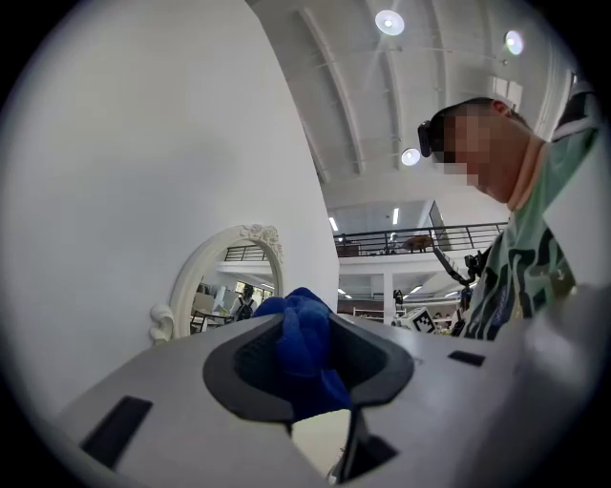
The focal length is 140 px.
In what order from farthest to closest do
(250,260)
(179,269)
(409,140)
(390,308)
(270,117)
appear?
(409,140)
(390,308)
(270,117)
(250,260)
(179,269)

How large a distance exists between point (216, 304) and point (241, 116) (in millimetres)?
815

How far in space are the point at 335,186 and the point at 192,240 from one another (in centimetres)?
684.7

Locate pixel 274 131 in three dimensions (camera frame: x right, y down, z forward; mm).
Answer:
(-198, -728, 777)

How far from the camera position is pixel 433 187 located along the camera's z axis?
460.9cm

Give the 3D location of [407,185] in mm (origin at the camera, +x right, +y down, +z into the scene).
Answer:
(4283, -2471, 5091)

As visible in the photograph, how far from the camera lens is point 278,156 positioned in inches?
31.61

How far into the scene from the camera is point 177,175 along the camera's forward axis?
308 millimetres

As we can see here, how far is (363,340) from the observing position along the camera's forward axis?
0.070m

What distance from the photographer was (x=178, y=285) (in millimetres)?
306

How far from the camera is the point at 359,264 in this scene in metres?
4.030

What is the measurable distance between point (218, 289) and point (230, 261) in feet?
0.371

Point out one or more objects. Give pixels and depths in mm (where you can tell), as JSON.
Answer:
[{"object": "blue cloth", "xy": [305, 349], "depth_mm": 86}, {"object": "mirror", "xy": [224, 291]}]

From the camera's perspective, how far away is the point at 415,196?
193.82 inches

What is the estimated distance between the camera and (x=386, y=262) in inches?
146.21

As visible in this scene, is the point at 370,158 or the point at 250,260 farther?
the point at 370,158

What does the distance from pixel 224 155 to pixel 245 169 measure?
11.2 centimetres

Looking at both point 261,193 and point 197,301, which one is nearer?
point 197,301
